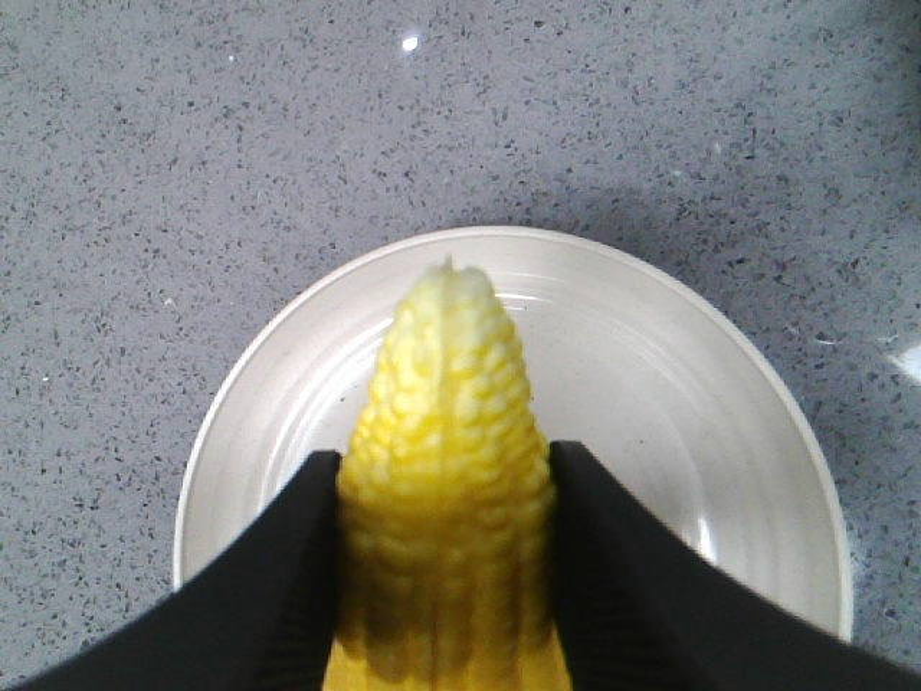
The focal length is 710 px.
> To center the gripper on the white plate at (643,375), go left or right?
right
> Do you know how far the fingertips are from the cob at (446,488)? Measure in m. Number only.
0.026
> How far is the white plate at (643,375) from me, looking through this camera? Measure in m. Number only.
0.217
